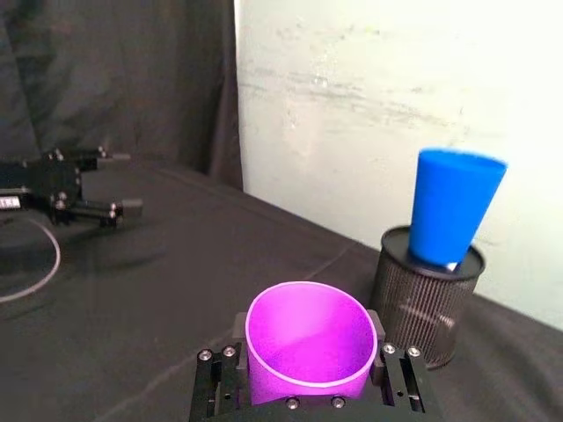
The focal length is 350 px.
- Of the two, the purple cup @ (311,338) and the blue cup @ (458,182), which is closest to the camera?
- The purple cup
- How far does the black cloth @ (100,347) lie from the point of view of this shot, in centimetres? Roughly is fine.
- Around 29 centimetres
